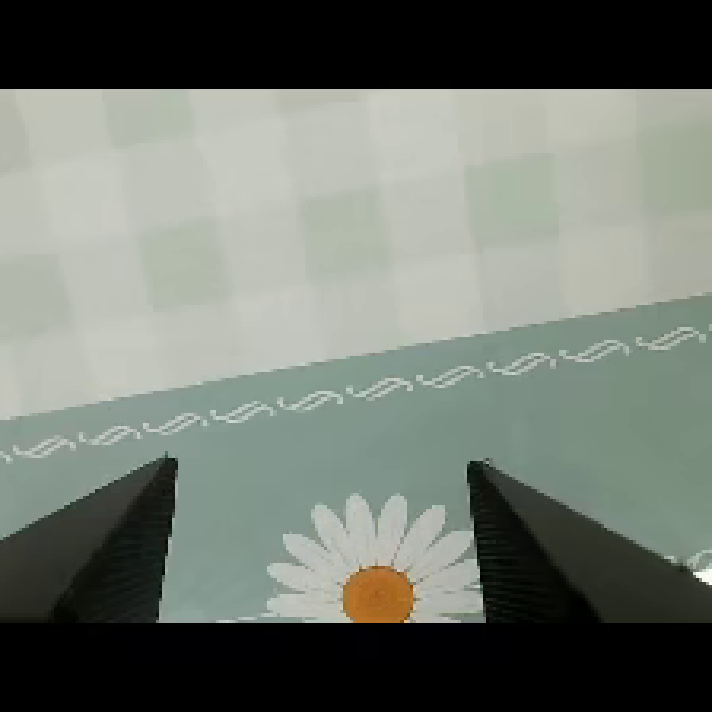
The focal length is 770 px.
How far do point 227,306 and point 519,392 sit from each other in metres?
0.15

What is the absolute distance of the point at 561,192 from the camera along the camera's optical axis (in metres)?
0.35

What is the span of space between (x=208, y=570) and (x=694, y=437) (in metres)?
0.26

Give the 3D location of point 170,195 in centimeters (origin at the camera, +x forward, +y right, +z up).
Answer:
(35.9, -7.6, 8.1)

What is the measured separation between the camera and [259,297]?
1.209ft

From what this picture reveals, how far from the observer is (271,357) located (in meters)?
0.38

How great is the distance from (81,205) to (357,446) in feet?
0.58

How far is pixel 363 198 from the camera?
355 mm

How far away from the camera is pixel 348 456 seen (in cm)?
38.5

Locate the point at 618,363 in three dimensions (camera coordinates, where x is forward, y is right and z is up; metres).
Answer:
(0.369, 0.138, 0.002)

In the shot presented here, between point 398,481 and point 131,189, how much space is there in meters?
0.19

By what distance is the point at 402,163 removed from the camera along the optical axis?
351 millimetres

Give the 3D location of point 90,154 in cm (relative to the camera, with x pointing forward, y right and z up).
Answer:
(35.6, -11.3, 10.0)

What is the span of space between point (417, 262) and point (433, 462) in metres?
0.10

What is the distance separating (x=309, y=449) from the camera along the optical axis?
0.39 meters

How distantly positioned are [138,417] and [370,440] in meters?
0.12

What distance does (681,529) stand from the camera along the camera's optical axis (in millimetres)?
386

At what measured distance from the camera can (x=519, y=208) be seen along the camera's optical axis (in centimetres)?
35.3
